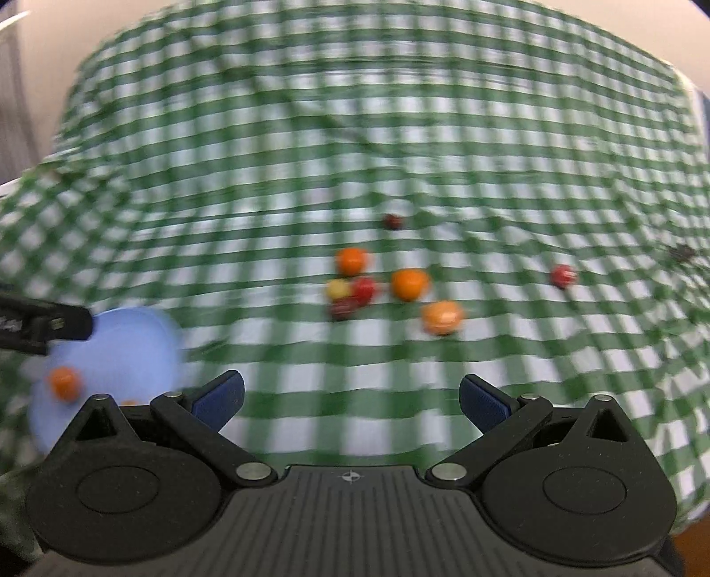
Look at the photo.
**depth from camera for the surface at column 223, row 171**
52.4 centimetres

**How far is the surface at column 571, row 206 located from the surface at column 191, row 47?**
75.6 centimetres

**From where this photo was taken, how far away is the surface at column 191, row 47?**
43.3 centimetres

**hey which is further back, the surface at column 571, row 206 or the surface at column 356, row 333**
the surface at column 571, row 206

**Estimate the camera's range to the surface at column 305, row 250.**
43.0 centimetres

